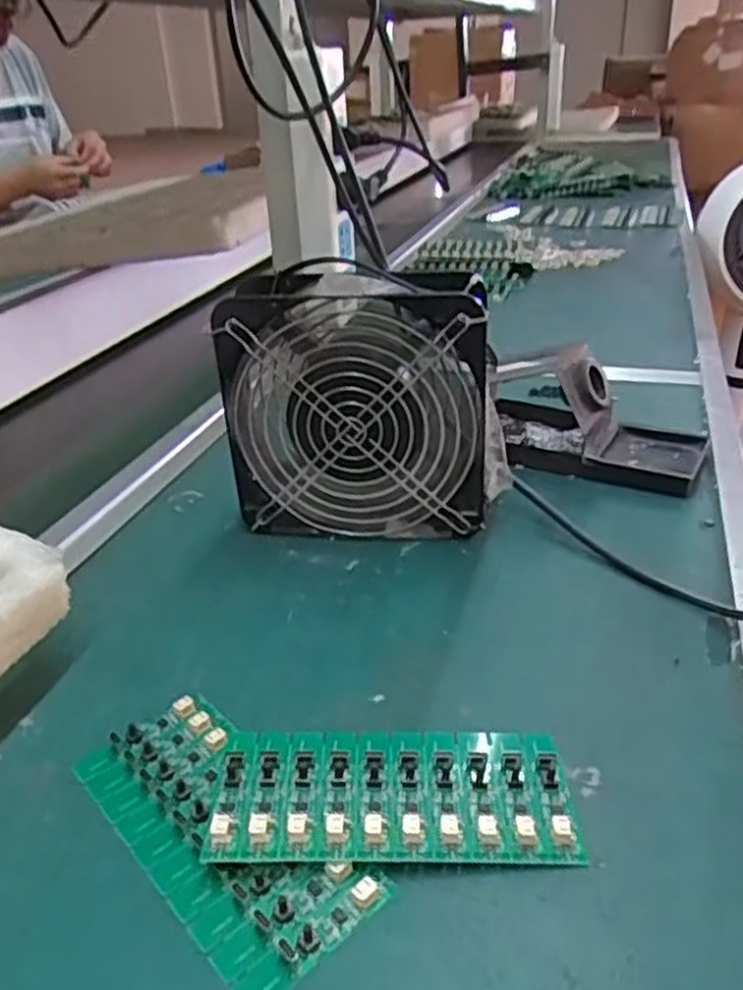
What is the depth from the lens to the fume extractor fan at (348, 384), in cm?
47.0
